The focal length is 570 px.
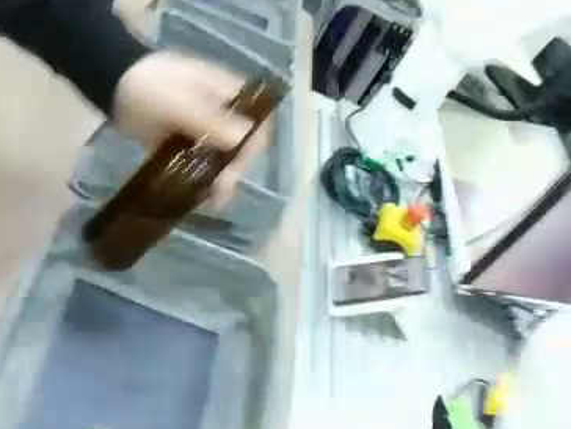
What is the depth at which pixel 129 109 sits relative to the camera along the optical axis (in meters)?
0.426

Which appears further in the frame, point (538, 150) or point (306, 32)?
point (538, 150)

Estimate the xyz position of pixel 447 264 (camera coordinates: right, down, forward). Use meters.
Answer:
(0.316, 0.092, 1.072)

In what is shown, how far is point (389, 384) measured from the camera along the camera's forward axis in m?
0.811

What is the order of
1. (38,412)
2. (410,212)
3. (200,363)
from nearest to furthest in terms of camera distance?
(38,412) → (200,363) → (410,212)

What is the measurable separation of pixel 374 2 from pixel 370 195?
1.196m

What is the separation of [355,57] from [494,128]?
119.4cm

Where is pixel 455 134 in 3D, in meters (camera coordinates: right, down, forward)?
(0.405, -0.195, 1.310)

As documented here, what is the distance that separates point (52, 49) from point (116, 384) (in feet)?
0.956

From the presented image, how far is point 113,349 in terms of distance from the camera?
0.491 metres

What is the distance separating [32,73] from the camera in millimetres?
683

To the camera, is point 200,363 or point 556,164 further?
point 556,164

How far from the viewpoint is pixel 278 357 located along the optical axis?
493mm

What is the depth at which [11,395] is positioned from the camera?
1.338 feet

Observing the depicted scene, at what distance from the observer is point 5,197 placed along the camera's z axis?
543mm

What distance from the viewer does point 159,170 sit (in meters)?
0.395

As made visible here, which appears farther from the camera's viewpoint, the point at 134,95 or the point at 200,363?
the point at 200,363

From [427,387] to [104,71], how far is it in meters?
0.671

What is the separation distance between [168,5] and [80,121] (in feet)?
0.861

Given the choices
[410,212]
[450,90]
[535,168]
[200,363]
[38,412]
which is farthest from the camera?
[535,168]

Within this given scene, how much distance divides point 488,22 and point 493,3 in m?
0.041

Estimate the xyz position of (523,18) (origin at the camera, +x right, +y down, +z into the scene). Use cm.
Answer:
(41.6, -35.0, 90.1)

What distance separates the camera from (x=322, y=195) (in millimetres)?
1033
